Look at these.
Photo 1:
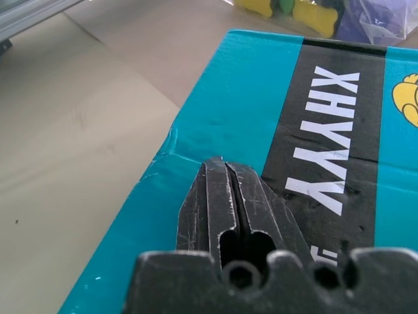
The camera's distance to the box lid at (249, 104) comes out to 13.0 cm.
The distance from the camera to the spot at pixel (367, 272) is 4.6 cm.
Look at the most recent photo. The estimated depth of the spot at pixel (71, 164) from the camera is 22.6 cm.
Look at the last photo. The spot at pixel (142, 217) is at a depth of 10.5 cm.
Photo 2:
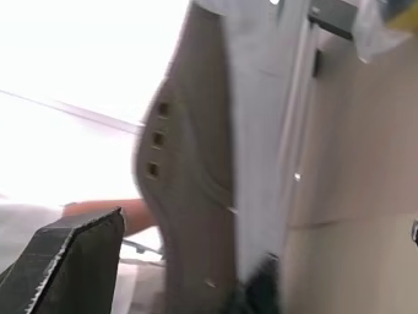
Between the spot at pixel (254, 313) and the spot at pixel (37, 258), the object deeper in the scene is the spot at pixel (254, 313).
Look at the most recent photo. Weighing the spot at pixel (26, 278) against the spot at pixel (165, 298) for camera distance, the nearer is the spot at pixel (26, 278).
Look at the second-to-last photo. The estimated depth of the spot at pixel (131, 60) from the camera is 31.2 cm.
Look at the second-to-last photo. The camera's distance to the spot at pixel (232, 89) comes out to 13.8 cm.
